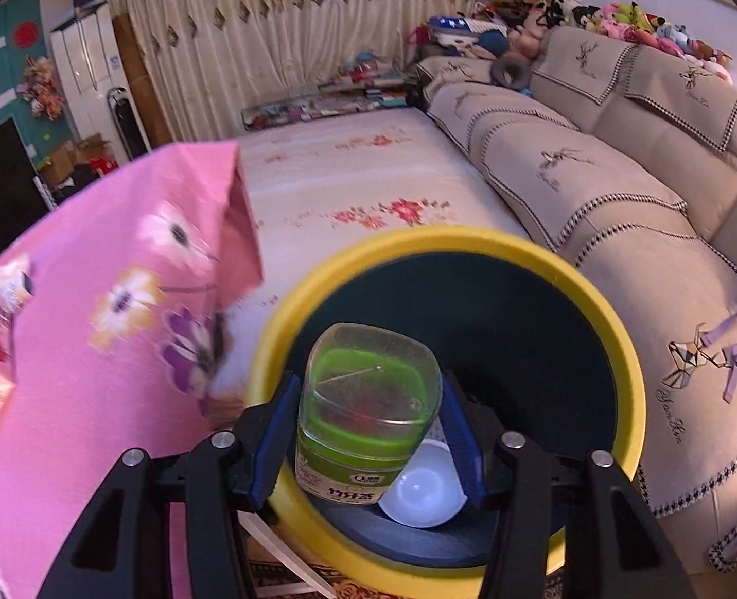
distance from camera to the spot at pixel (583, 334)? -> 186 mm.
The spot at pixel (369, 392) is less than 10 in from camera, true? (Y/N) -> Y.
